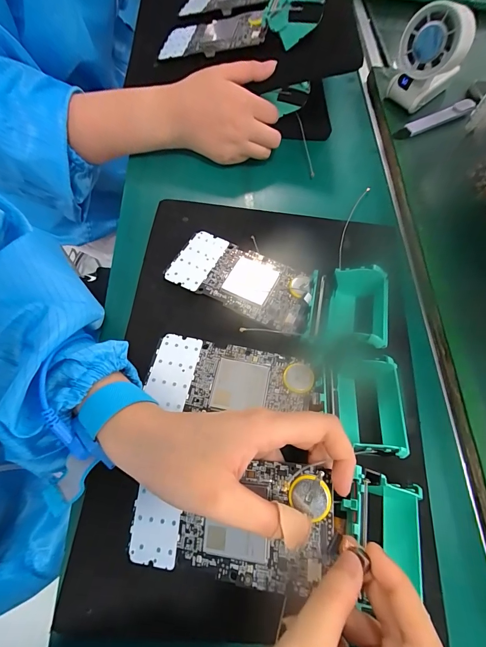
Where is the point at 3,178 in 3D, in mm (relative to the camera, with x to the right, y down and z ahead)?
(-265, -161, 356)

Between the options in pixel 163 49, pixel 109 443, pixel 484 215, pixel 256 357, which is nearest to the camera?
pixel 109 443

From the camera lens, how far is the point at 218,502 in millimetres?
155

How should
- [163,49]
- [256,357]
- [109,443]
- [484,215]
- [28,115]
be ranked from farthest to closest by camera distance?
[163,49], [484,215], [28,115], [256,357], [109,443]

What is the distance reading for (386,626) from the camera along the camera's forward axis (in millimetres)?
145

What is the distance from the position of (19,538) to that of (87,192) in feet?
1.30

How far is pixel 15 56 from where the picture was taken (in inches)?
12.57

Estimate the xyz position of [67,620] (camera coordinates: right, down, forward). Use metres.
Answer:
(-0.107, 0.182, 0.192)

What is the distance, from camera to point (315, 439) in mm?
169

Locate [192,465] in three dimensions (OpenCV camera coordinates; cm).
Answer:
(-2.6, 7.4, 16.2)

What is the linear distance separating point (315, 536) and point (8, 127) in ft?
1.42

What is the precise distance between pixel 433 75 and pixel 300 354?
374 millimetres

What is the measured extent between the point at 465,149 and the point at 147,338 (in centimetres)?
43.7

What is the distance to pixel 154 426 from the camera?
179 millimetres

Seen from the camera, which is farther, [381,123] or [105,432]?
[381,123]

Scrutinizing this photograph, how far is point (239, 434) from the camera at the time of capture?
0.548ft

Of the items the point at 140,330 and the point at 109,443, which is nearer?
the point at 109,443

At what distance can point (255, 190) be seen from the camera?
1.227 ft

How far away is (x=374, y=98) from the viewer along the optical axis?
0.43 metres

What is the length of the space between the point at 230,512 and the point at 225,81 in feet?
1.23

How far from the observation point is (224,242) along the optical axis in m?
0.30

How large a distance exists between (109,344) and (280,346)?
0.13 m

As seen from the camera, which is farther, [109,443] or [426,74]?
[426,74]
